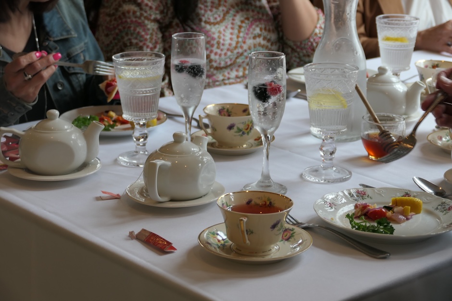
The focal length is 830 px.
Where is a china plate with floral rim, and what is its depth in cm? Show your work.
Pixel: (284, 246)
Edges: (199, 244), (310, 246)
Apparent size = sqrt((310 - 199)**2 + (246 - 244)**2) = 111 px
Actual size ~ 14.5 cm
Depth = focal length * actual size / apparent size = 830 * 14.5 / 111 = 108.4 cm
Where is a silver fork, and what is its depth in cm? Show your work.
Pixel: (343, 236)
Edges: (287, 217), (388, 256)
Apparent size = sqrt((388 - 287)**2 + (256 - 217)**2) = 108 px
Actual size ~ 14.3 cm
Depth = focal length * actual size / apparent size = 830 * 14.3 / 108 = 109.9 cm
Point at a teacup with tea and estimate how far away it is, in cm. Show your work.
Pixel: (254, 220)
Edges: (217, 201), (281, 234)
Apparent size = sqrt((281 - 217)**2 + (234 - 201)**2) = 72 px
Actual size ~ 9.3 cm
Depth = focal length * actual size / apparent size = 830 * 9.3 / 72 = 107.2 cm
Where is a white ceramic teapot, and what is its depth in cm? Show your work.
Pixel: (179, 170)
Edges: (146, 188), (209, 153)
Apparent size = sqrt((209 - 146)**2 + (188 - 153)**2) = 72 px
Actual size ~ 10.5 cm
Depth = focal length * actual size / apparent size = 830 * 10.5 / 72 = 121.0 cm
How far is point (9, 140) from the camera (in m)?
1.467
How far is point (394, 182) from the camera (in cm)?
133.8
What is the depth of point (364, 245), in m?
1.095
